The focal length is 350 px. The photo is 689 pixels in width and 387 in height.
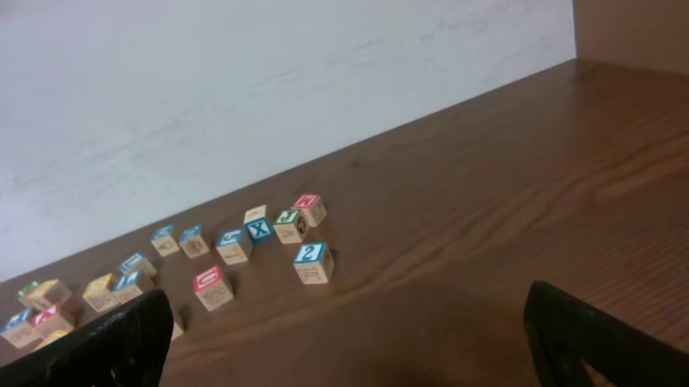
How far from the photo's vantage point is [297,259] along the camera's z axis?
35.2 centimetres

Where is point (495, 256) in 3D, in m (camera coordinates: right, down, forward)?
(0.140, 0.058, 0.314)

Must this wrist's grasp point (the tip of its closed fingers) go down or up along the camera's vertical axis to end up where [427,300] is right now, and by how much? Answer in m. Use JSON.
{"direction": "down", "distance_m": 0.058}

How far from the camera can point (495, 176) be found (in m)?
0.413

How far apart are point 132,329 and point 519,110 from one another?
580mm

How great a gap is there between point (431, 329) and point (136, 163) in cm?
52.7

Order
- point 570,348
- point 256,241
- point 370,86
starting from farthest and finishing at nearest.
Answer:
point 370,86
point 256,241
point 570,348

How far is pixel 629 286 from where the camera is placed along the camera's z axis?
0.250 meters

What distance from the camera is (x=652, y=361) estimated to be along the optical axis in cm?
5.7

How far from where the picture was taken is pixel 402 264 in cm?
34.2

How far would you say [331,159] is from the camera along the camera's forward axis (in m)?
0.603

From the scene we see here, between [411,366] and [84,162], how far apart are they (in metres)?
0.578

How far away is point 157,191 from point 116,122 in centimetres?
12.9

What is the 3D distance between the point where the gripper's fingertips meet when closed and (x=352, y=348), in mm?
208

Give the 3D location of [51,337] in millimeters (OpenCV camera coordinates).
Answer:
(-342, 172, 408)

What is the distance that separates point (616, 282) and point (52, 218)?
0.764 metres

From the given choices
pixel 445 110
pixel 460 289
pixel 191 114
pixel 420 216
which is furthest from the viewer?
pixel 445 110

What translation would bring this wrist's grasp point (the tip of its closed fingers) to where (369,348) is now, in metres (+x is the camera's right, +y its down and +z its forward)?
(0.023, 0.090, 0.181)

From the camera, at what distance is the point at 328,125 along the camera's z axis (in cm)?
60.4

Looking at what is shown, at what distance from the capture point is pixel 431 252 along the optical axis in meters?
0.344

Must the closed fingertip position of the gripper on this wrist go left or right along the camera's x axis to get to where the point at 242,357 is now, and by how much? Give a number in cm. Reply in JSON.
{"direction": "left", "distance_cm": 8.7}

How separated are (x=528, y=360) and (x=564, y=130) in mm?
333

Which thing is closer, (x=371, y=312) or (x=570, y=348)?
(x=570, y=348)

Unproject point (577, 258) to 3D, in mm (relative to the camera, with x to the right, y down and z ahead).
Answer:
(194, 55, 284)

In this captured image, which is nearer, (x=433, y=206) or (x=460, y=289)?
(x=460, y=289)

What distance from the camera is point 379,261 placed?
0.355 m
